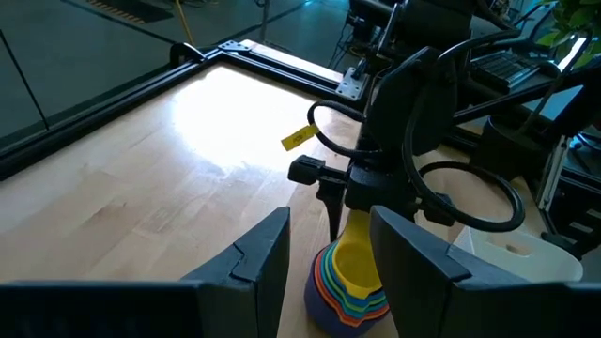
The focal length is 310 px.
the yellow cup at x=356, y=258 distance (gripper tips) (meters): 0.170
